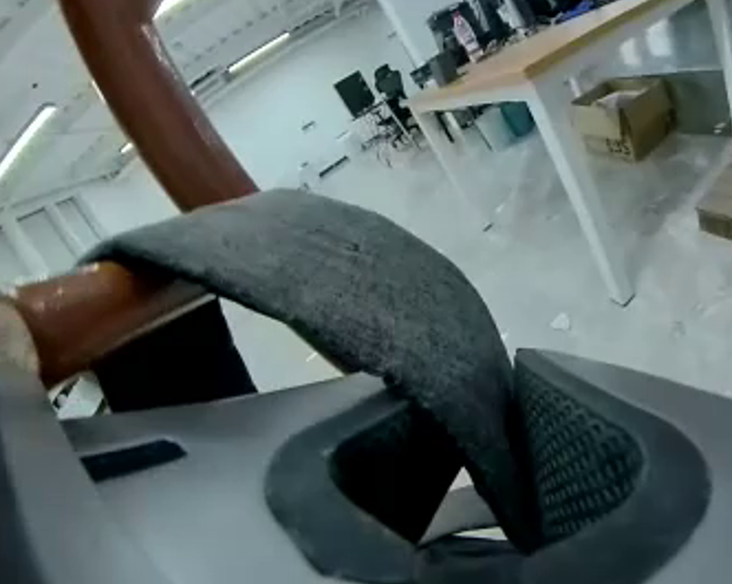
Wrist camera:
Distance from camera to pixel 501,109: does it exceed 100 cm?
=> Yes
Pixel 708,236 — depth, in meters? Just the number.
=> 0.671
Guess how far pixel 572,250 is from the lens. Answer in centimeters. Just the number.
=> 110.4
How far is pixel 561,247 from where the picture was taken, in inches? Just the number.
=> 45.5
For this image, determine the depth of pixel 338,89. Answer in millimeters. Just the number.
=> 3779
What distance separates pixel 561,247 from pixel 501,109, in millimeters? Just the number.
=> 1495
